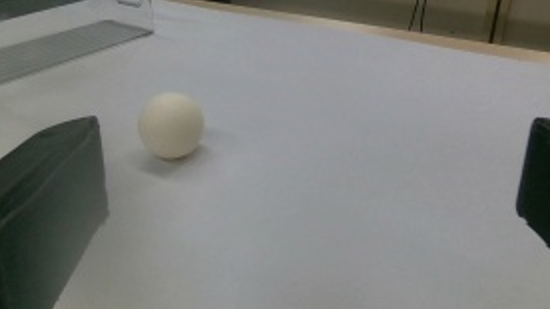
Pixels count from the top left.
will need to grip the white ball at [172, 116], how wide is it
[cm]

3.7 centimeters

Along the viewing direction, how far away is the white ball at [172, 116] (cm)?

Its depth is about 24.9 centimeters.

